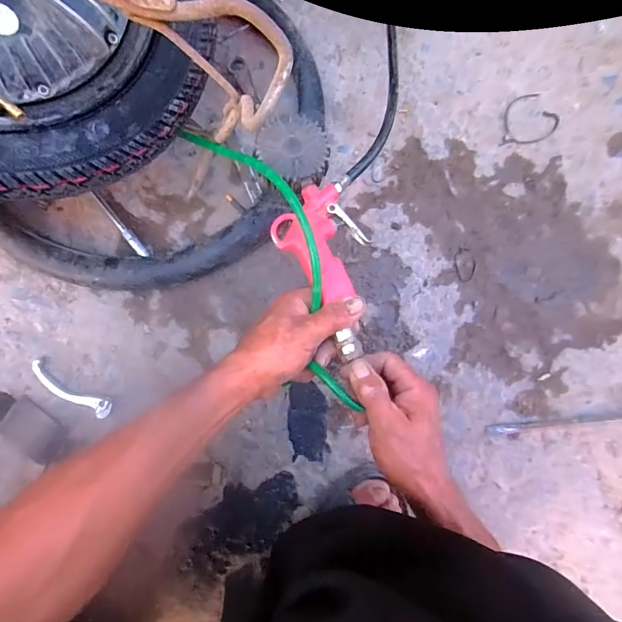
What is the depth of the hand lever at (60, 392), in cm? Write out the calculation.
Endpoints: (31, 366), (109, 414)
Actual size ≈ 11.7 cm
Apparent size = √((109 - 31)² + (414 - 366)²) = 92 px
Focal length ≈ 370 px
Depth = focal length · actual size / apparent size = 370 · 11.7 / 92 = 47.1 cm
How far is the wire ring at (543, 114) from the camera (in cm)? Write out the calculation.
Endpoints: (502, 118), (560, 118)
Actual size ≈ 7.6 cm
Apparent size = 560 - 502 = 58 px
Depth = focal length · actual size / apparent size = 370 · 7.6 / 58 = 48.5 cm
